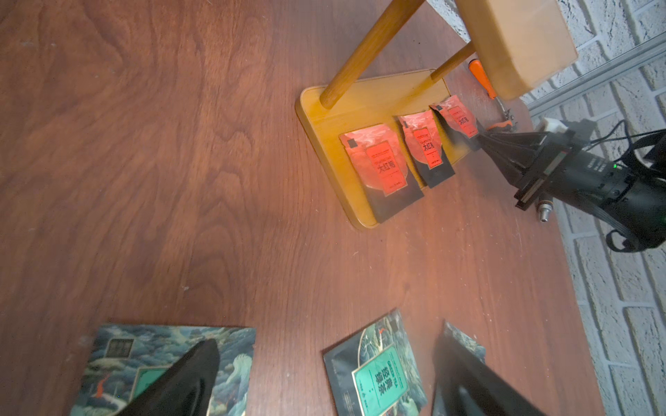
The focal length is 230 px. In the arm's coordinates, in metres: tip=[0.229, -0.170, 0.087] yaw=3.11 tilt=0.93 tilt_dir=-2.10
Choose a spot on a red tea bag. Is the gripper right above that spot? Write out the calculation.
Red tea bag: pixel (371, 143)
Where the gripper would land: (264, 325)
Gap right in the image ≈ 0.093 m
Gap up in the image ≈ 0.158 m
Image right, in the arm's axes = (cos(yaw), sin(yaw)) = (cos(3.11), sin(3.11)) = (-1.000, 0.032)
Image up, in the arm's axes = (-sin(yaw), cos(yaw)) = (-0.032, -1.000)
Move = gap right × image right + gap up × image up = 0.093 × (-1.000, 0.032) + 0.158 × (-0.032, -1.000) = (-0.098, -0.155) m
Goal = tip + move = (0.229, -0.170) + (-0.098, -0.155) = (0.131, -0.325) m
Distance to move = √((-0.098)² + (-0.155)²) = 0.183 m
Lined up (within 0.02 m)? 0.183 ≥ 0.02, so no
